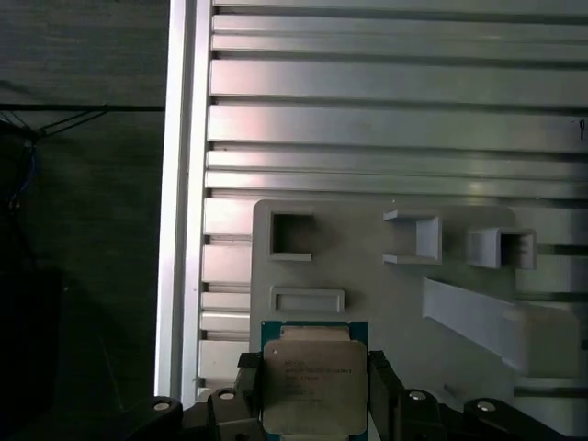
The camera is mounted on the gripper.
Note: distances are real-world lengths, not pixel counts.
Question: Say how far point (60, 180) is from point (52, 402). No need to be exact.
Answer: Approx. 0.70 meters

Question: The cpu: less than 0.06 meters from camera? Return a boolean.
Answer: False

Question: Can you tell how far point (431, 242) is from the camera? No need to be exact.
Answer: Approx. 0.27 meters

